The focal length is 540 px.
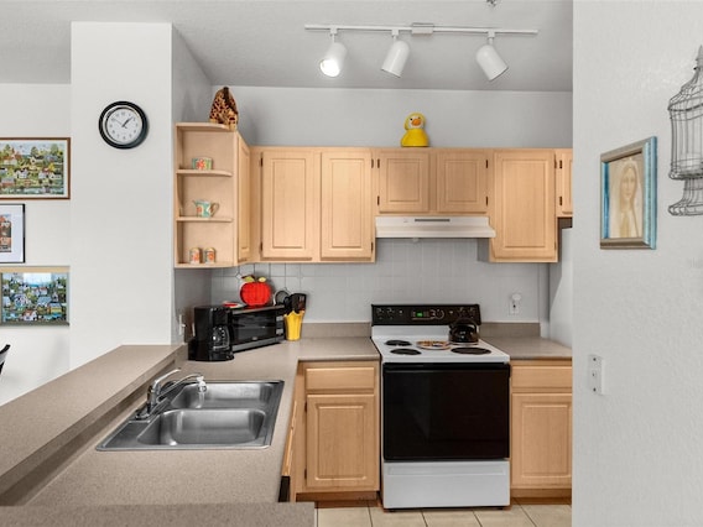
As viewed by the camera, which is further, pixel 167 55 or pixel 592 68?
pixel 167 55

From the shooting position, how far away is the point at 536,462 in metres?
3.14

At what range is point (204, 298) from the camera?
11.3ft

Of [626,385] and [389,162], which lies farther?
[389,162]

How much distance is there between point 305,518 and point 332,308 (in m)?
2.62

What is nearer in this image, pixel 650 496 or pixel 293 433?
pixel 650 496

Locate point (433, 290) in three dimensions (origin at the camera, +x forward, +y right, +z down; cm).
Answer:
(373, 56, 18)

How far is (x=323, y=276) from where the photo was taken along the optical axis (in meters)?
3.68

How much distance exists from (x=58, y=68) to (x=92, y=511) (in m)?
3.00

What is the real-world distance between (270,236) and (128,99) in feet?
3.72

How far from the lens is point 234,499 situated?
1.27 m

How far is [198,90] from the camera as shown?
3.21 m

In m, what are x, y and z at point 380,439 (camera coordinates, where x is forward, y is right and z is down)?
(3.09, 0.16, 1.01)

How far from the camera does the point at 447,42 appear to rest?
2.86m

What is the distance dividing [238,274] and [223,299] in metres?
0.20

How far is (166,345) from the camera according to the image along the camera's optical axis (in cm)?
265

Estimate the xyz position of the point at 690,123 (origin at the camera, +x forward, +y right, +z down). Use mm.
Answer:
(1233, 759, -315)

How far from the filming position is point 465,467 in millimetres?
3048

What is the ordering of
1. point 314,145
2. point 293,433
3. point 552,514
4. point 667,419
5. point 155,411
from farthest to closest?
point 314,145 → point 552,514 → point 293,433 → point 155,411 → point 667,419

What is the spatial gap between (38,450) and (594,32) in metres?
1.92

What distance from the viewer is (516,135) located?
3.75m

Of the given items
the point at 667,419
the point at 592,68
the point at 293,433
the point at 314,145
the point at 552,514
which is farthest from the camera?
the point at 314,145

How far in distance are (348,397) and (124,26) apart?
89.3 inches
